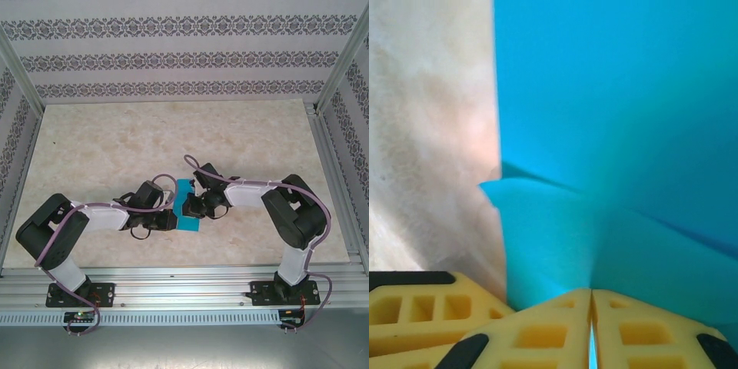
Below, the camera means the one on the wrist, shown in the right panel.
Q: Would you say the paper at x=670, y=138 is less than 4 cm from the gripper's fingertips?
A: nope
